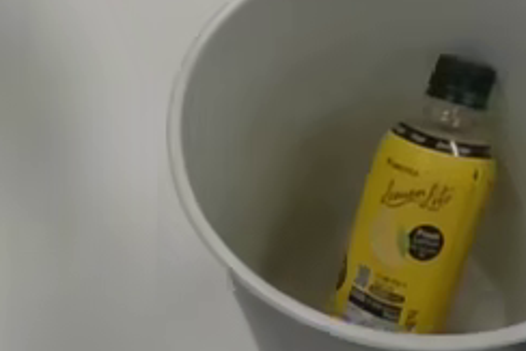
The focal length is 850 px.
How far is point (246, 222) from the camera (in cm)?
47.9
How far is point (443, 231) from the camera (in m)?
0.430
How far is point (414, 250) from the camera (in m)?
0.433
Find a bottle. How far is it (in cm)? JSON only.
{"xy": [417, 218], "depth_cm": 42.9}
